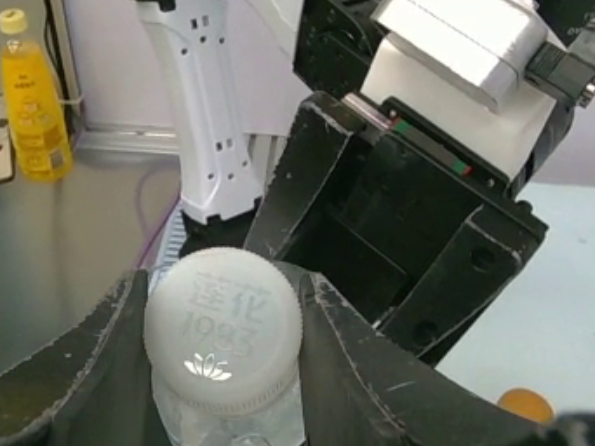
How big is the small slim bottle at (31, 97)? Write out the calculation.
Physical size ≈ 22.0 cm
Opposite edges: (12, 8), (49, 181)
Size in the image = √((49 - 12)² + (181 - 8)²) = 177 px
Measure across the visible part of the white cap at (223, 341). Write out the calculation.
Physical size ≈ 3.3 cm
Opposite edges: (223, 248), (223, 415)
Size in the image = 415 - 248 = 167 px
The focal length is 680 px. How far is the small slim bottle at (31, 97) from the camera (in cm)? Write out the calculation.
Depth = focal length · physical size / size in the image = 680 · 22.0 / 177 = 84.5 cm
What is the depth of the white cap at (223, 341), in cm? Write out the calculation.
Depth = focal length · physical size / size in the image = 680 · 3.3 / 167 = 13.4 cm
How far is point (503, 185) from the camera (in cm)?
22.0
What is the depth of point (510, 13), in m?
0.177
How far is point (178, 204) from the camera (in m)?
0.853
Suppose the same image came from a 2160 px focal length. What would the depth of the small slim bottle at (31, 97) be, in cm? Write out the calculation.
Depth = focal length · physical size / size in the image = 2160 · 22.0 / 177 = 268.5 cm
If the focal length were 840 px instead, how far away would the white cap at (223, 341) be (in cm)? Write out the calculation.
Depth = focal length · physical size / size in the image = 840 · 3.3 / 167 = 16.6 cm
